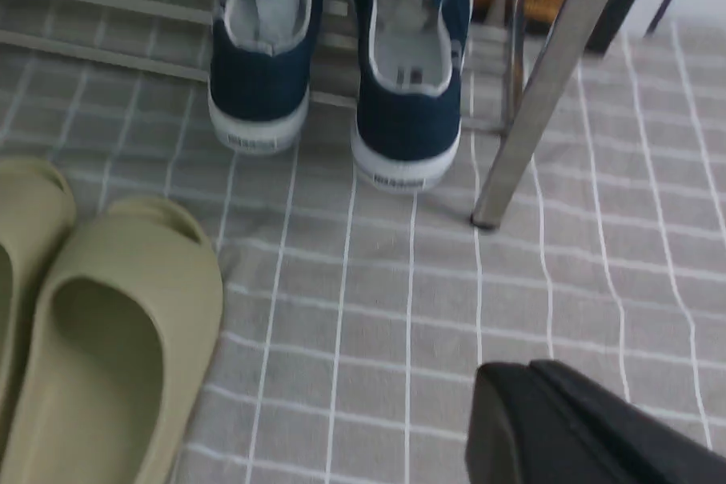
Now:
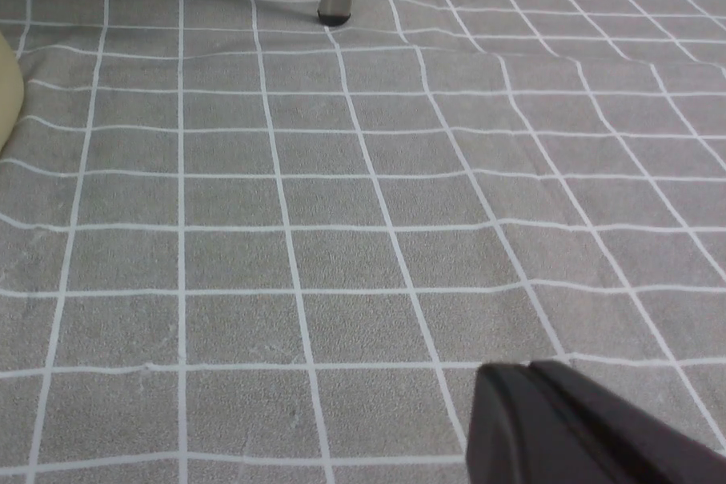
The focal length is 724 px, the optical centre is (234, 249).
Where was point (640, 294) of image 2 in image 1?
out of view
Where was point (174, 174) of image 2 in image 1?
[327, 411]
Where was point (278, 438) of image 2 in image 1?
out of view
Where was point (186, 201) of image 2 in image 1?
[334, 444]
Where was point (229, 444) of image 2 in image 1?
out of view
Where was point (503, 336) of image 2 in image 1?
out of view
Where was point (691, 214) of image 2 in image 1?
out of view
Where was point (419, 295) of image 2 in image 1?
out of view
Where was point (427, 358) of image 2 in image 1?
out of view
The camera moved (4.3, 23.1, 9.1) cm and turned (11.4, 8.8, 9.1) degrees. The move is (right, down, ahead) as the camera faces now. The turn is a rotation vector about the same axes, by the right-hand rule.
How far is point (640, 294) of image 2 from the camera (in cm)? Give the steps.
Match in image 1: out of view, so can't triangulate
Estimated depth ≈ 31.8 cm
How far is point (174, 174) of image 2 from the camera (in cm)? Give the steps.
Match in image 1: (327, 411)
Lens distortion: small
Without the rotation = (327, 411) rotated by (-11.4, -8.8, -9.1) degrees = (255, 559)
Parallax in y = 559 − 174 = 385 px
Pixels from centre = 559 − 249 = 310 px
Depth = (focal length × move down − pixels from centre × move ahead) ÷ parallax = (724 × 23.1 − 310 × 9.1) ÷ 385 = (16724.4 − 2821) ÷ 385 = 13903.4 ÷ 385 = 36.1 cm
